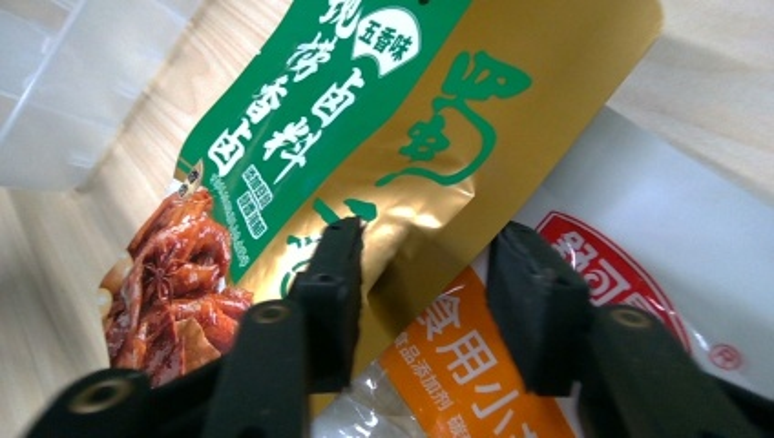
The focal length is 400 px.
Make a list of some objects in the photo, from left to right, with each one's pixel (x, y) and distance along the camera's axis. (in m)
- clear plastic container: [72, 72]; 0.194 m
- green gold seasoning packet: [431, 123]; 0.118 m
- white orange plastic bag: [647, 225]; 0.097 m

